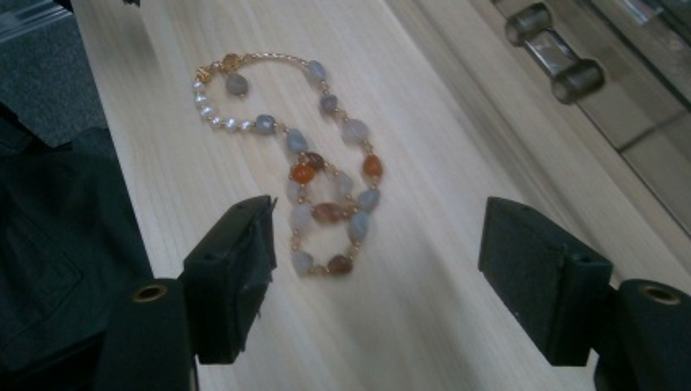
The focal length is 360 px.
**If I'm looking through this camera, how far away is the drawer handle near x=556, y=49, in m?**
0.109 meters

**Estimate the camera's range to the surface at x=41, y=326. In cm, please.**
19.1 centimeters

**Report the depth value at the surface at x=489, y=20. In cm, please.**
16.6 centimeters

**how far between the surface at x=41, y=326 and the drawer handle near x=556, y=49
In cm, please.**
27.1 centimeters

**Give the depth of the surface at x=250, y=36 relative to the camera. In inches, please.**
6.6 inches

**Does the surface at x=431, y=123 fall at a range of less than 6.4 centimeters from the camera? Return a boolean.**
false

